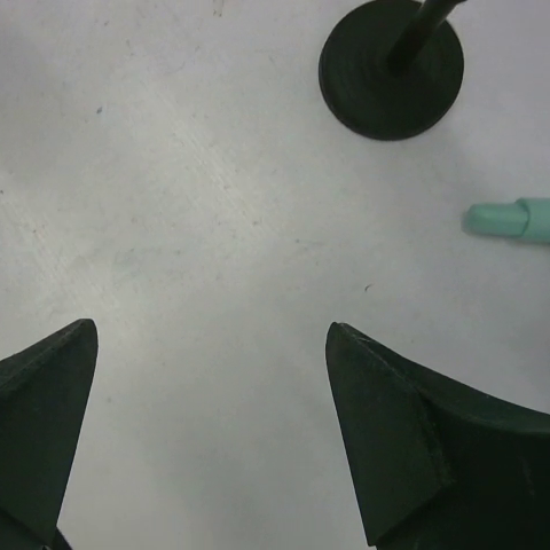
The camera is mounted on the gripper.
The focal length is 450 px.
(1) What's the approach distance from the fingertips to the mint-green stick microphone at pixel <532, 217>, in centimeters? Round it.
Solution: Roughly 16 centimeters.
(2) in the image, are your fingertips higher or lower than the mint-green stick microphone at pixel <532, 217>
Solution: Lower.
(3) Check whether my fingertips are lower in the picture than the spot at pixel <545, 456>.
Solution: No.
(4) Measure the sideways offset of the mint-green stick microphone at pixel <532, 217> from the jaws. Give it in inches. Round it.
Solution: 9 inches right.
